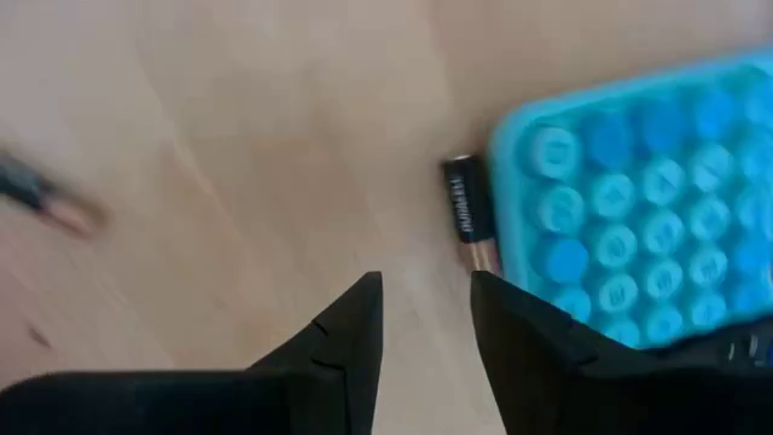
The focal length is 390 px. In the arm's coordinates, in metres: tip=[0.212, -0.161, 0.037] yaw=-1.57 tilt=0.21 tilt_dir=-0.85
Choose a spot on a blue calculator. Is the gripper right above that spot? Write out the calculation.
Blue calculator: pixel (628, 218)
Spot straight below the gripper: (397, 243)
Error right in the image ~ 0.076 m
Error up in the image ~ 0.013 m
Image right, in the arm's axes = (cos(yaw), sin(yaw)) = (cos(-1.57), sin(-1.57)) = (0.001, -1.000)
Image up, in the arm's axes = (-sin(yaw), cos(yaw)) = (1.000, 0.001)
Move = error right * image right + error up * image up = 0.076 * (0.001, -1.000) + 0.013 * (1.000, 0.001) = (0.013, -0.076) m
New position = tip + move = (0.212, -0.161) + (0.013, -0.076) = (0.225, -0.237) m
Distance to move = sqrt(0.013**2 + (-0.076)**2) = 0.077 m
Lined up (within 0.02 m)? 0.077 >= 0.02, so no
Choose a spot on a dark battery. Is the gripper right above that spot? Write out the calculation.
Dark battery: pixel (468, 212)
Spot straight below the gripper: (397, 243)
Error right in the image ~ 0.024 m
Error up in the image ~ 0.013 m
Image right, in the arm's axes = (cos(yaw), sin(yaw)) = (cos(-1.57), sin(-1.57)) = (0.001, -1.000)
Image up, in the arm's axes = (-sin(yaw), cos(yaw)) = (1.000, 0.001)
Move = error right * image right + error up * image up = 0.024 * (0.001, -1.000) + 0.013 * (1.000, 0.001) = (0.013, -0.024) m
New position = tip + move = (0.212, -0.161) + (0.013, -0.024) = (0.225, -0.185) m
Distance to move = sqrt(0.013**2 + (-0.024)**2) = 0.027 m
Lined up (within 0.02 m)? 0.027 >= 0.02, so no
